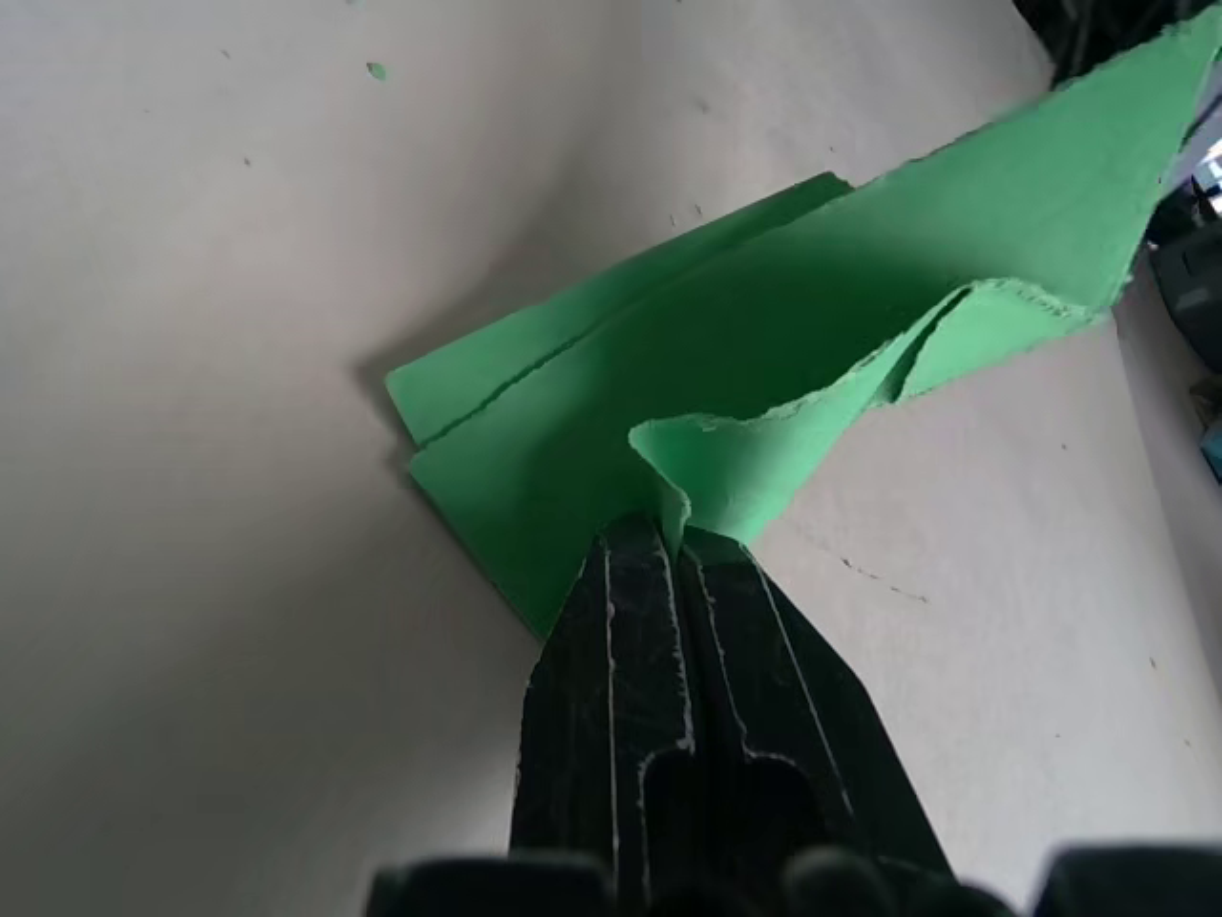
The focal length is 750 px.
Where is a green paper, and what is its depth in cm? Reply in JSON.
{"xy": [676, 390], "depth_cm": 11.4}
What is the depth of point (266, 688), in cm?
7.1
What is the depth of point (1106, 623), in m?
0.227
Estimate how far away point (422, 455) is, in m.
0.092
